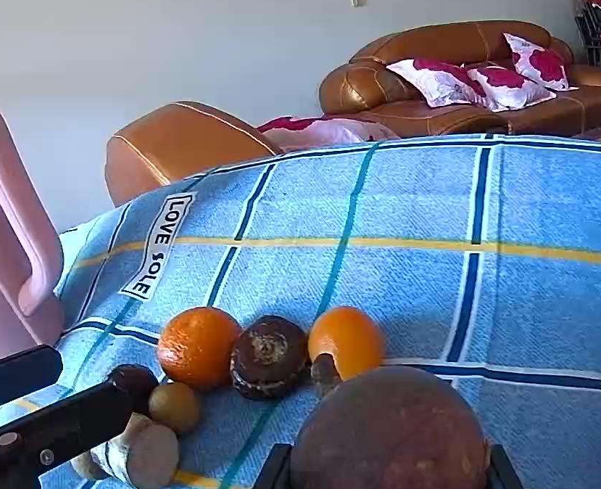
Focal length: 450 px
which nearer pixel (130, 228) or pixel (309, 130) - Pixel (130, 228)
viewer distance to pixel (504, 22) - 2.7 m
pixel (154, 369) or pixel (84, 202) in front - Pixel (154, 369)
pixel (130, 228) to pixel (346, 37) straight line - 2.5 m
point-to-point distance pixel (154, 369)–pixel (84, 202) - 2.1 m
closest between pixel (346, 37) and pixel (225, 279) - Pixel (225, 279)
